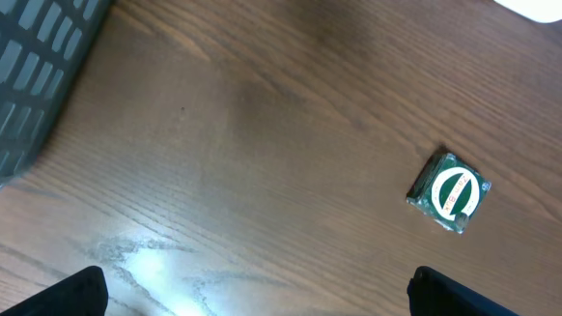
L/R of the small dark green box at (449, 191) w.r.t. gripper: Right.
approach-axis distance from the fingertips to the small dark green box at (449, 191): 21.5 cm.
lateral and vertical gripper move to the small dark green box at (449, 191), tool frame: 20.4 cm right, then 8.7 cm down.
